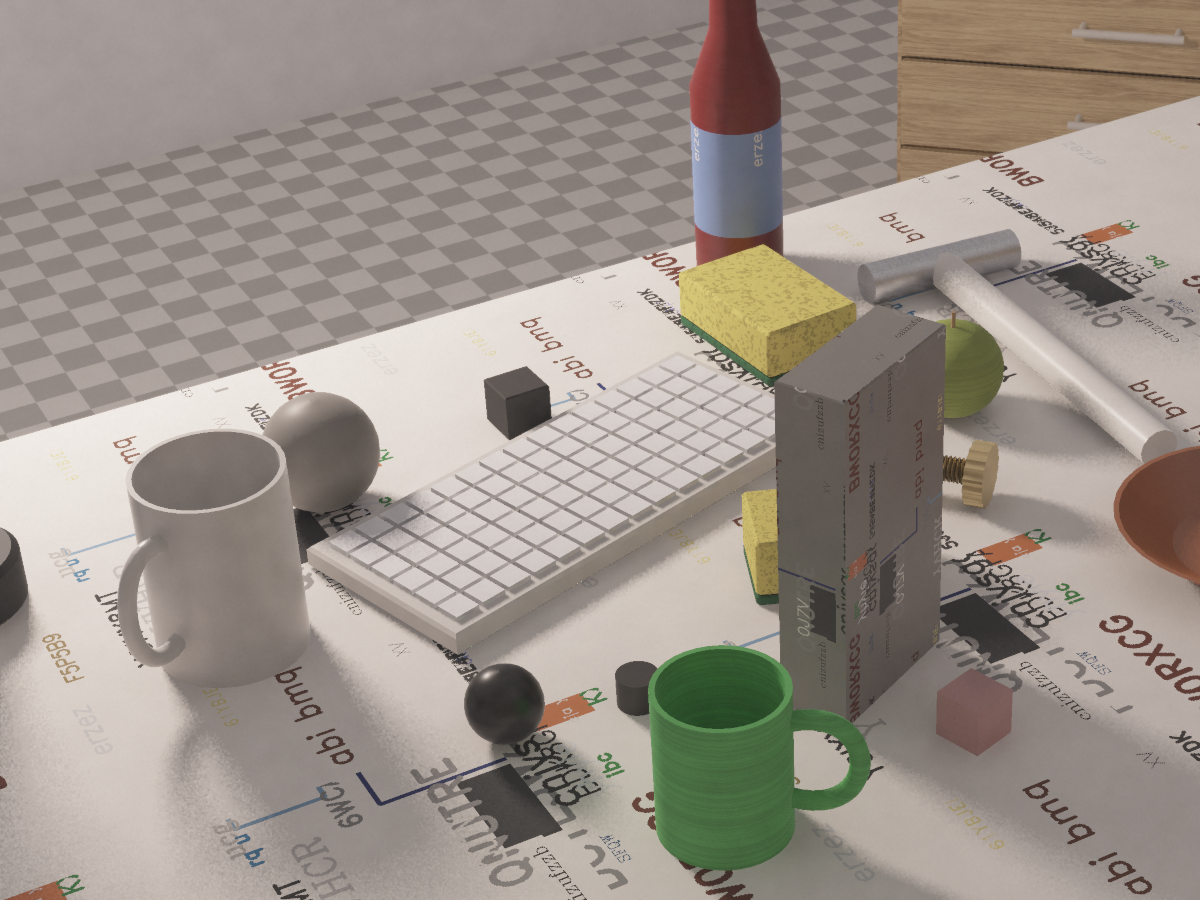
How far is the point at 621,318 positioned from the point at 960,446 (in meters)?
0.272

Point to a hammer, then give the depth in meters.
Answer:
[1016,330], 1.543 meters

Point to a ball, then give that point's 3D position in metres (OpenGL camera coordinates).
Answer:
[504, 703], at (-0.048, -0.127, -1.225)

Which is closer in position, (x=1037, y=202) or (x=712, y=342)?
(x=712, y=342)

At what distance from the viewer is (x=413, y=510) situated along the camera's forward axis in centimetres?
141.2

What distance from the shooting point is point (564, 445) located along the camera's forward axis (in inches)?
57.65

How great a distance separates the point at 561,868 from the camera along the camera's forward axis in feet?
3.829

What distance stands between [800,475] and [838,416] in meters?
0.046

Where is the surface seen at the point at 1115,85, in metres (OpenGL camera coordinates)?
(0.684, 0.484, -3.246)

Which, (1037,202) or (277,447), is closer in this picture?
(277,447)

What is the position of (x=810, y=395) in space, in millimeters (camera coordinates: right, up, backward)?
(99, 26, -1155)

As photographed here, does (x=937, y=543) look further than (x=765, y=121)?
No

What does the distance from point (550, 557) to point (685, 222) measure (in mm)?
2204

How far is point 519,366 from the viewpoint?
1.584 metres

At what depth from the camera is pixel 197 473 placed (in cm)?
132.7

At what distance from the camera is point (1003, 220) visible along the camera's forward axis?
1.723m

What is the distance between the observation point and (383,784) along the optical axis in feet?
4.030

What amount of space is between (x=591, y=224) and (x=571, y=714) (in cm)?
231.7

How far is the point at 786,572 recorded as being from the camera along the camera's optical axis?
121.9cm
